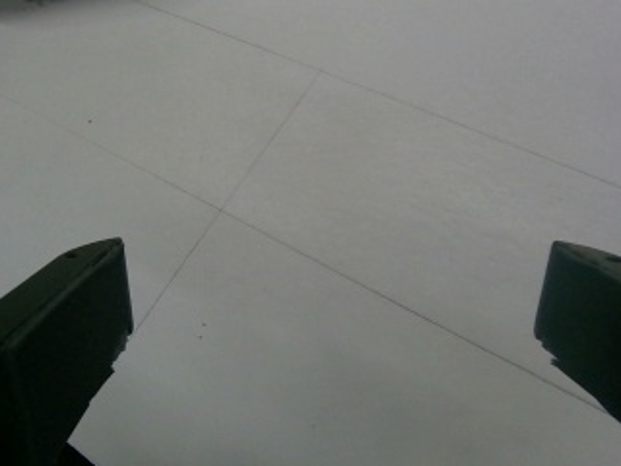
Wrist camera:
(1) Which is nearer in depth, the surface at [235, 290] or the surface at [585, 74]?
1: the surface at [585, 74]
2: the surface at [235, 290]
Solution: 2
(2) Which sits in front relative to the camera, the surface at [251, 284] or the surface at [63, 107]?
1: the surface at [63, 107]
2: the surface at [251, 284]
Solution: 2
(3) Camera distance of the surface at [606, 235]?
1: 9.5 cm
2: 34.8 cm
3: 18.2 cm
Solution: 3
(4) I need to know if the surface at [491, 98] is closer than 30 cm to the camera.
1: No
2: Yes
Solution: 2
(5) Camera-to-surface at [286, 400] range?
1: 24.9 cm
2: 15.8 cm
3: 39.2 cm
Solution: 2
